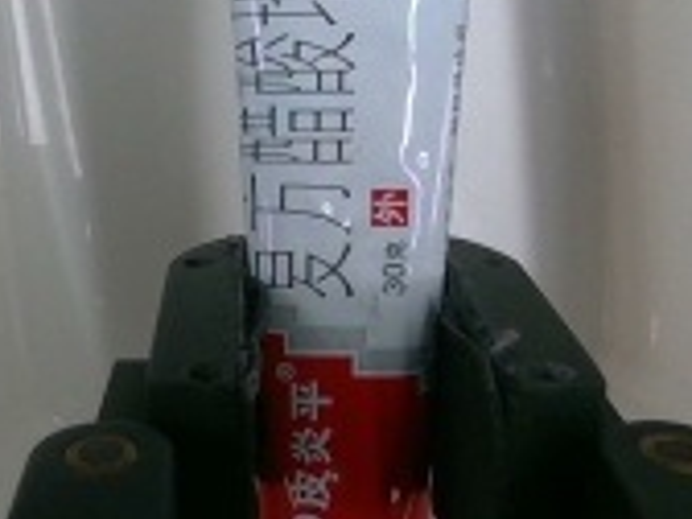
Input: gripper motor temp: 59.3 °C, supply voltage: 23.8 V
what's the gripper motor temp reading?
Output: 59.3 °C
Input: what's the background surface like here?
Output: smooth, glossy off-white surface
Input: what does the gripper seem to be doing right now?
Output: It's holding a printed tube between its two black jaws.
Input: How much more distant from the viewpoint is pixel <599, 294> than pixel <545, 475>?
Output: 15.7 centimetres
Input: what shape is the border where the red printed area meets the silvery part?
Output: It's a stepped, blocky edge like a staircase.
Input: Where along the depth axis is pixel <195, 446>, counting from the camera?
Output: 7.6 centimetres
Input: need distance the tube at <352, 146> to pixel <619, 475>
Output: 3.8 centimetres
